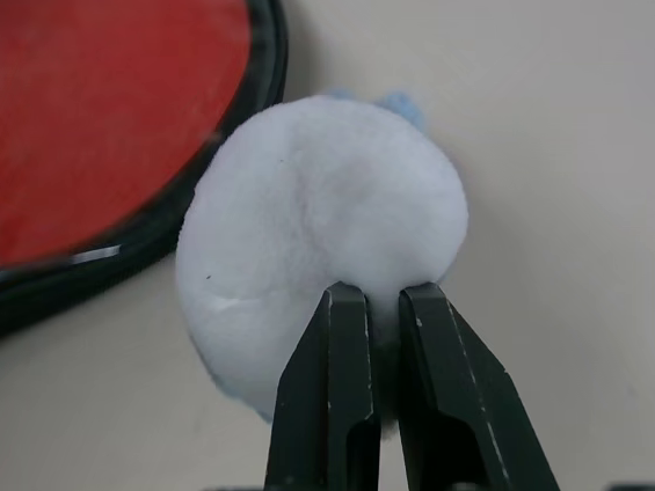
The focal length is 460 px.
please estimate depth for the spot at (282, 175)
9.9 cm

Depth of the spot at (228, 159) from the viewer?
10.3 cm

Where along the depth axis is the spot at (138, 209), counting from the camera?
16.2 cm

Estimate the real-world distance between the spot at (228, 159) and the spot at (138, 209).
7.5 cm

what is distance of the spot at (365, 379) to the camera
6.5 cm

Between the spot at (475, 422) and the spot at (144, 239), which is at greater depth?
The spot at (144, 239)

Depth of the spot at (187, 139) from the viewer?
17.2 cm

